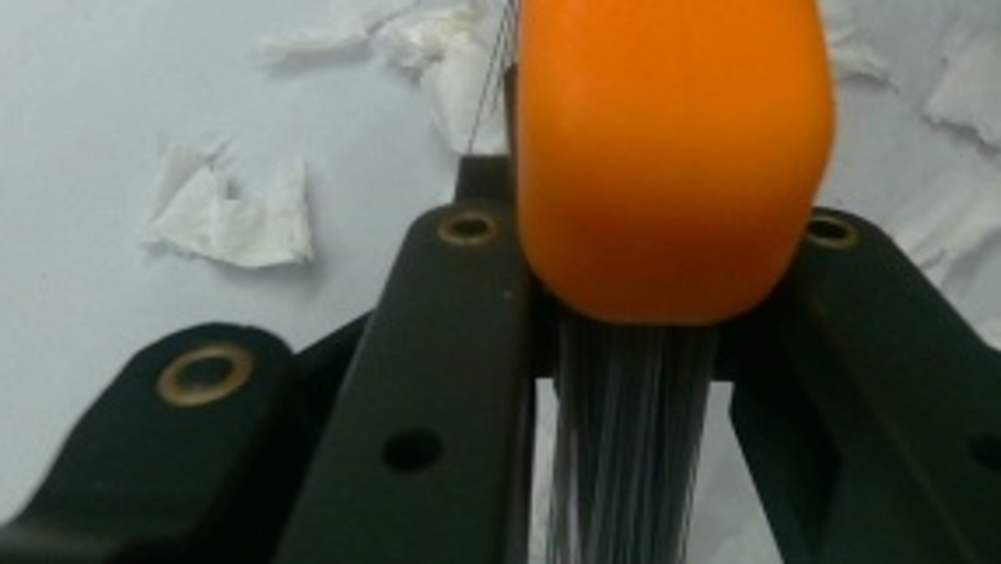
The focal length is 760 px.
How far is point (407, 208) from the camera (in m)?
0.230
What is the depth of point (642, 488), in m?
0.089
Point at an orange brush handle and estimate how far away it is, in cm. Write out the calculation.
Position in the image: (673, 82)
Edge pixels: (523, 47), (820, 47)
Size in pixels = 820 - 523 = 297 px
True size ≈ 2.5 cm
Depth = focal length · true size / size in pixels = 760 · 2.5 / 297 = 6.4 cm
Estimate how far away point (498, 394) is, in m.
0.061
